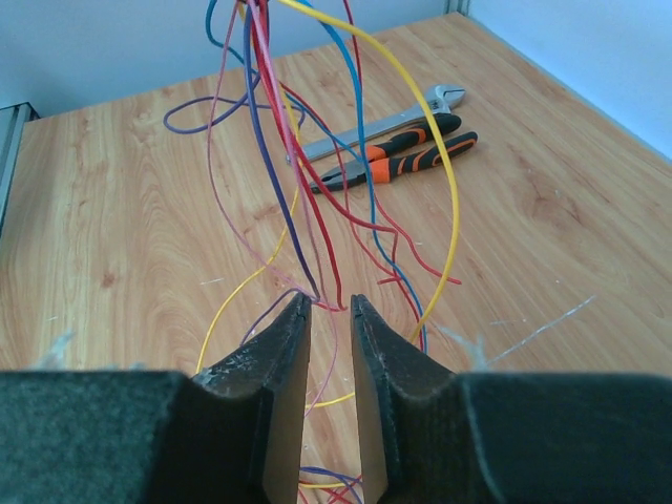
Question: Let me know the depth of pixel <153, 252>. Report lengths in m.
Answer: Approximately 0.414 meters

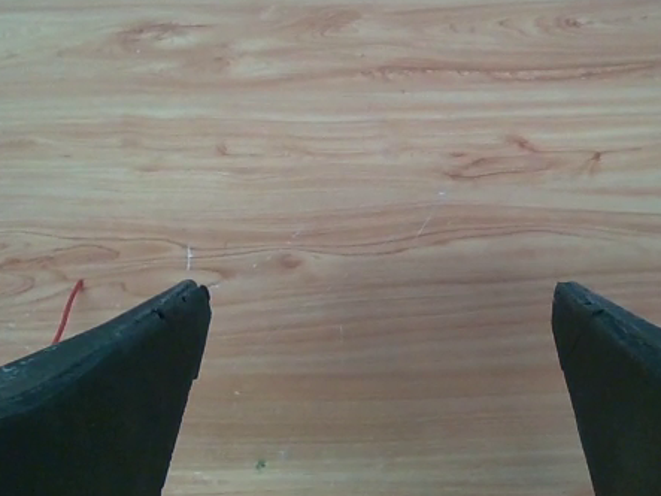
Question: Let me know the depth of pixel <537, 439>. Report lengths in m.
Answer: Approximately 0.215 meters

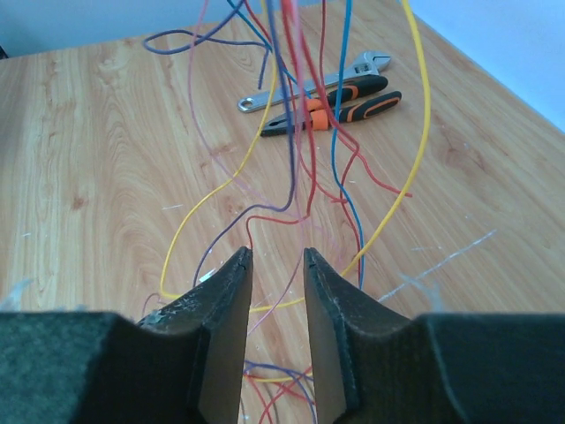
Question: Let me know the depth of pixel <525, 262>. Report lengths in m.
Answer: Approximately 0.331 meters

